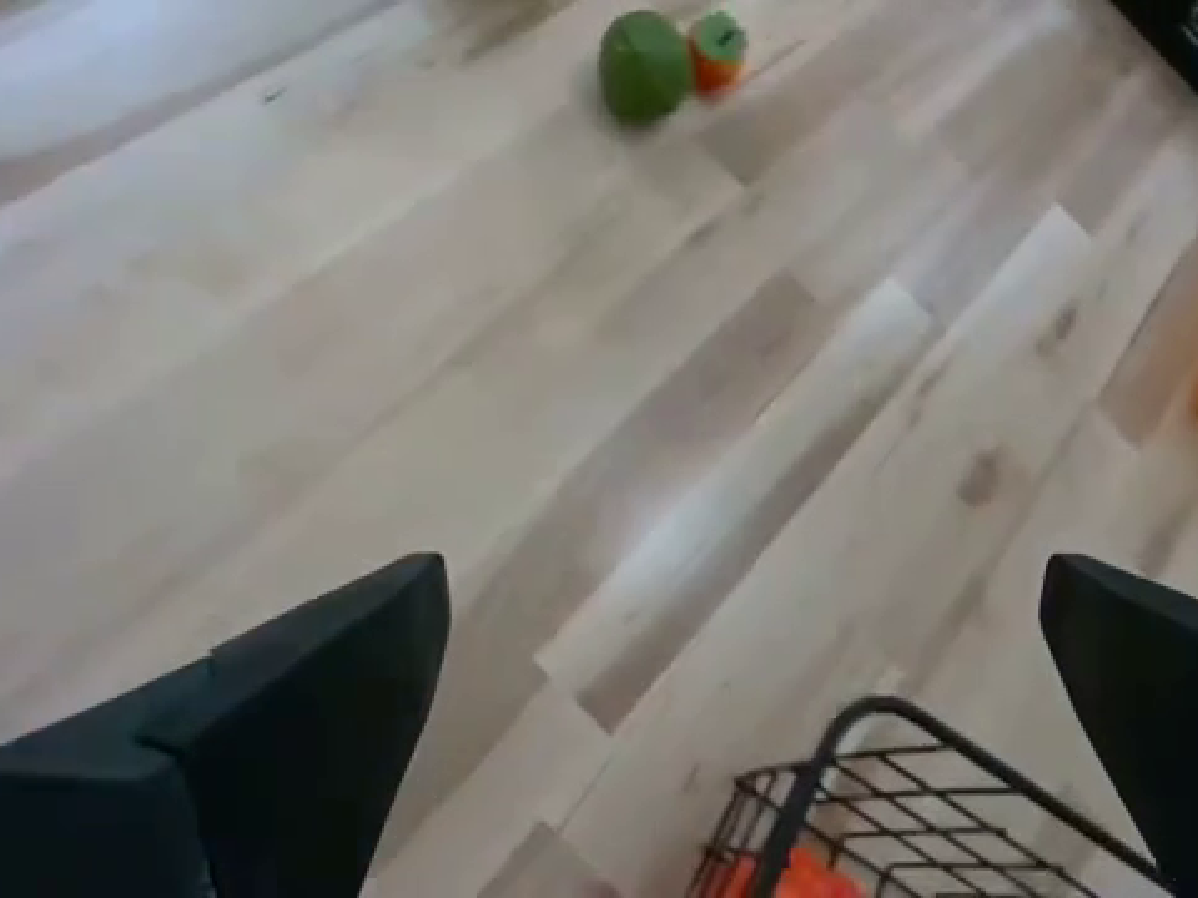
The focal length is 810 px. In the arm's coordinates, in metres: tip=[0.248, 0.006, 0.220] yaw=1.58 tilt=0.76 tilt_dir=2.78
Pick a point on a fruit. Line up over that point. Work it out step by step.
Fruit: at (645, 61)
Spot straight below the gripper: (513, 699)
Offset right in the image: about 0.034 m
Offset up in the image: about 0.286 m
Image right, in the arm's axes = (cos(yaw), sin(yaw)) = (cos(1.58), sin(1.58)) = (-0.009, 1.000)
Image up, in the arm's axes = (-sin(yaw), cos(yaw)) = (-1.000, -0.009)
Move = offset right * image right + offset up * image up = 0.034 * (-0.009, 1.000) + 0.286 * (-1.000, -0.009) = (-0.286, 0.031) m
Target = tip + move = (0.248, 0.006) + (-0.286, 0.031) = (-0.038, 0.037) m
Length of the move = sqrt((-0.286)^2 + 0.031^2) = 0.288 m
Already lined up (within 0.02 m)? 0.288 >= 0.02, so no
